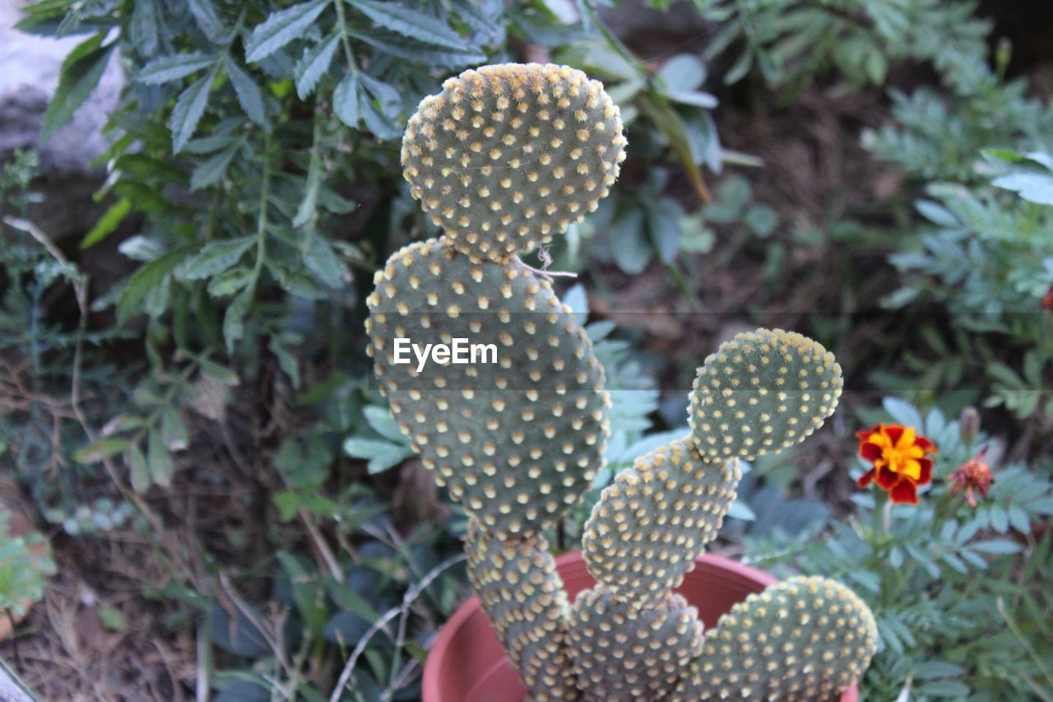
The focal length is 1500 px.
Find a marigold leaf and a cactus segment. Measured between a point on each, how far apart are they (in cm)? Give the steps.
Marigold leaf: pixel (76, 82), depth ≈ 52.1 cm
Cactus segment: pixel (487, 402), depth ≈ 45.9 cm
Offset across the image ≈ 18.1 cm
Depth offset = 52.1 - 45.9 = 6.2 cm
Total distance = √(offset across the image² + depth offset²) = √(18.1² + 6.2²) = 19.1 cm
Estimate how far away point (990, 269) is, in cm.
66.0
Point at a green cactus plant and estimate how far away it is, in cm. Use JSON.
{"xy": [561, 428], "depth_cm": 46.3}
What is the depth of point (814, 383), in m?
0.432
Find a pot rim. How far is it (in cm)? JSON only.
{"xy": [563, 561], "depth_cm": 53.5}
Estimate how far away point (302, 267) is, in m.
0.544
